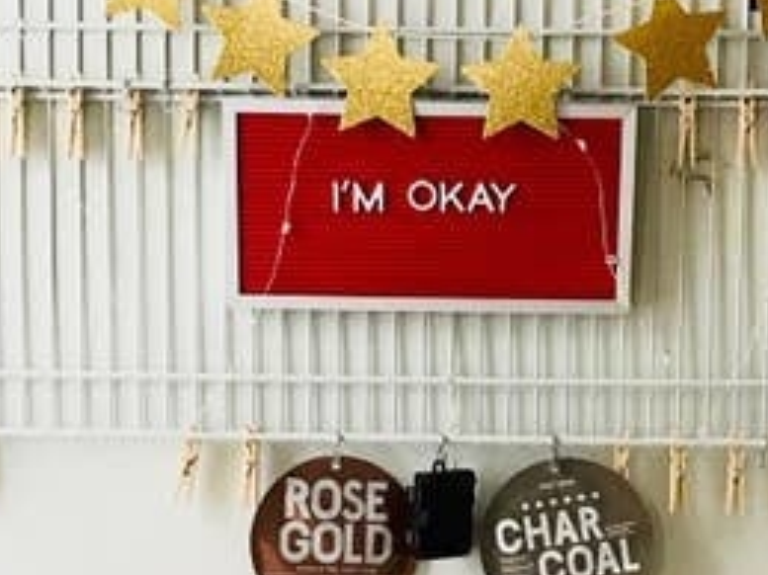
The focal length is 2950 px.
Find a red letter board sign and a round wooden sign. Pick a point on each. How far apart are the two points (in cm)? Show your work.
Red letter board sign: at (431, 211), depth ≈ 240.4 cm
Round wooden sign: at (567, 543), depth ≈ 243.8 cm
Gap in the image plane ≈ 29.3 cm
Depth gap = 243.8 − 240.4 = 3.4 cm
Distance = √(gap in the image plane² + depth gap²) = √(29.3² + 3.4²) = 29.5 cm
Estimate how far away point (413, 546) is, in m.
2.446
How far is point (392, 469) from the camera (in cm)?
246.2
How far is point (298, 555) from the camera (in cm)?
244.3
